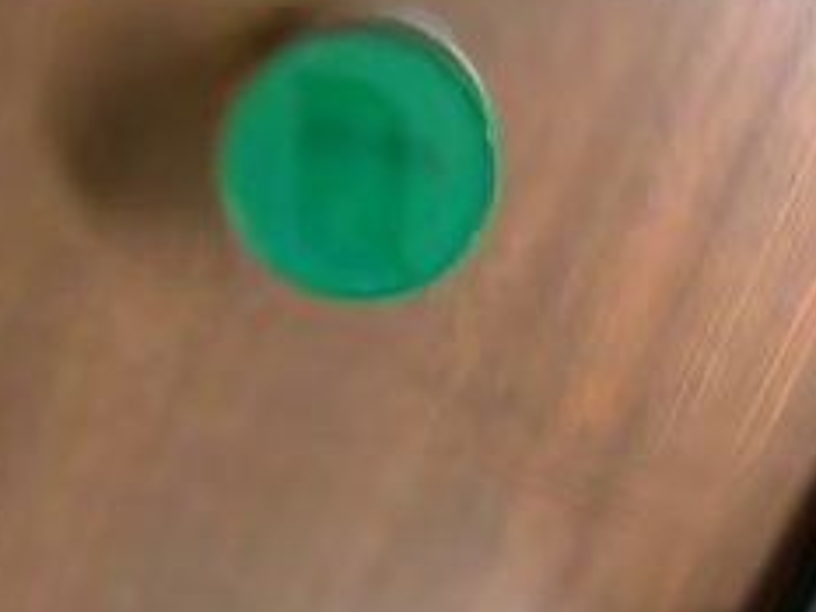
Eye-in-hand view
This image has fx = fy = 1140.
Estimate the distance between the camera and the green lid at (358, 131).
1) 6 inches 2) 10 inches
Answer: 2) 10 inches
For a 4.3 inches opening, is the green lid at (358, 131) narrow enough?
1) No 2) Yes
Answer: 2) Yes
